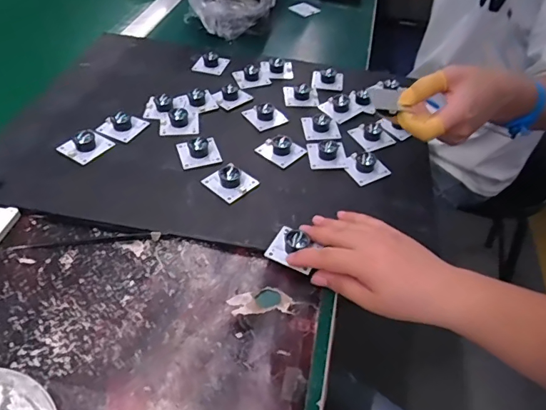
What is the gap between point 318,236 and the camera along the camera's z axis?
0.40m

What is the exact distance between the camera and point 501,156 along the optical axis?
792 mm

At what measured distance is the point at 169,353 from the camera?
348mm

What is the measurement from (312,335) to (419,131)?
225 mm

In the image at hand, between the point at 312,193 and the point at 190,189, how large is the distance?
12.5 cm

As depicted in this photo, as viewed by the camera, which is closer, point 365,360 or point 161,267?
point 161,267

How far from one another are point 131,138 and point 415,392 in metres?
0.86

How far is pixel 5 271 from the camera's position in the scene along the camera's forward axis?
39.3 centimetres

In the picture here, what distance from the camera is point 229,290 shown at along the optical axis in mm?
389

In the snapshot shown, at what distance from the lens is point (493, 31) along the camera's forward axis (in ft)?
2.33

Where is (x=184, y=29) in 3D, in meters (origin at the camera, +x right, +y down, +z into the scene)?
(-0.139, -0.276, 0.703)

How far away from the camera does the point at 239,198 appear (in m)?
0.46

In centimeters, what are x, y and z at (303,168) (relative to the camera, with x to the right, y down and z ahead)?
(3.4, -4.0, 49.3)

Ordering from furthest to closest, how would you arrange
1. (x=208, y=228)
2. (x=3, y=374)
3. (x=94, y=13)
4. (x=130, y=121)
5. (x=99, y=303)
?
1. (x=94, y=13)
2. (x=130, y=121)
3. (x=208, y=228)
4. (x=99, y=303)
5. (x=3, y=374)

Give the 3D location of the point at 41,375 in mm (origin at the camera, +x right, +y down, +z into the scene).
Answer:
(-167, 122, 334)

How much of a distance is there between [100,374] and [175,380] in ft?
0.18

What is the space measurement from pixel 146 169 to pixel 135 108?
112 mm

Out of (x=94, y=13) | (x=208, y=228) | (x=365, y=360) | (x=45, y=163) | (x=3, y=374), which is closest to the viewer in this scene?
(x=3, y=374)

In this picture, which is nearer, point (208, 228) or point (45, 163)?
point (208, 228)

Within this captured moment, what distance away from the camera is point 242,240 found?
16.49 inches

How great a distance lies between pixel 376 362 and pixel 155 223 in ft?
2.57

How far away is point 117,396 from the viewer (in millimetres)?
326

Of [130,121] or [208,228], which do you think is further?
[130,121]
